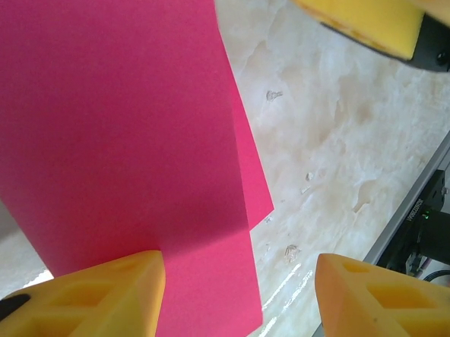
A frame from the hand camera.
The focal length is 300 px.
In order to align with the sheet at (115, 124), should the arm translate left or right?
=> Left.
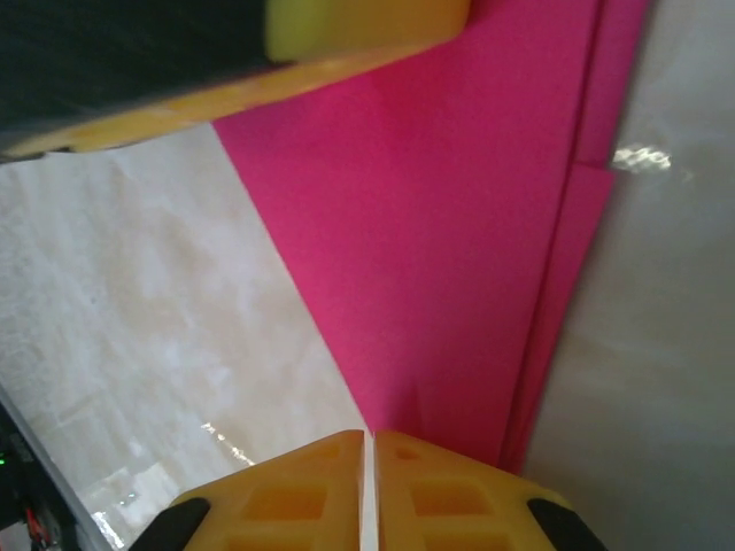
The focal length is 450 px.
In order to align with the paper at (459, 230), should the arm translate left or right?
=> Right.
